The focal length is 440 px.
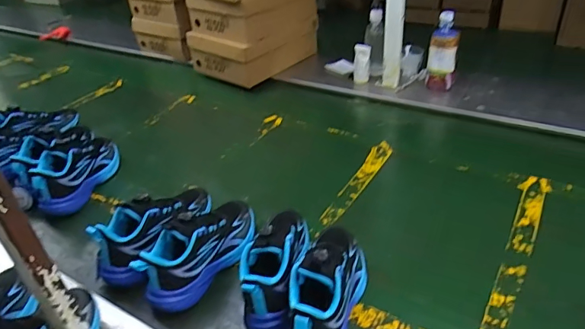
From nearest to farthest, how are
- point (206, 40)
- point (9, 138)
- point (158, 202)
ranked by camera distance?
1. point (158, 202)
2. point (9, 138)
3. point (206, 40)

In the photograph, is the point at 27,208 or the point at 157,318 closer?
the point at 157,318

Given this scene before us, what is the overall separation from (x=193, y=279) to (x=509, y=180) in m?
0.615

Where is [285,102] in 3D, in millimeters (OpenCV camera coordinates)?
(-21, -178, 1250)

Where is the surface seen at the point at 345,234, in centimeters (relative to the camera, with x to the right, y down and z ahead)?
(8.2, 11.0, 67.8)

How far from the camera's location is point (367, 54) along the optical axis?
115.3 centimetres

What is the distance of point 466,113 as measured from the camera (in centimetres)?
107.6

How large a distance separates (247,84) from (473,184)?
0.667 m

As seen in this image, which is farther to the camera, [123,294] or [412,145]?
[412,145]

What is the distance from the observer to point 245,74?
121.3 centimetres

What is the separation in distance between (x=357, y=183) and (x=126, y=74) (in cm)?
100.6

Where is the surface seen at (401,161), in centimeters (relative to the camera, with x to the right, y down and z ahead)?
(29.1, -0.9, 116.7)

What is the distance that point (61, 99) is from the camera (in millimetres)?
1470

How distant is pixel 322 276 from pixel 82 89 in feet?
4.163

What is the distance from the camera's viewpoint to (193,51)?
4.331 ft

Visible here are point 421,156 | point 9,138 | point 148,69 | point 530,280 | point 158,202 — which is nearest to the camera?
point 530,280

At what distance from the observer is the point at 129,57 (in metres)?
1.504

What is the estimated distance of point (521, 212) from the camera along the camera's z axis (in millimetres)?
763

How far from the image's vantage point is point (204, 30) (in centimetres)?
125.2

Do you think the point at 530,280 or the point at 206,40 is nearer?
the point at 530,280

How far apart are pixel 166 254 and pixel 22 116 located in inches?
24.87

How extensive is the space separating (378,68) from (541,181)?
536 millimetres

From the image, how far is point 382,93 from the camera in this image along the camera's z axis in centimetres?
117.1
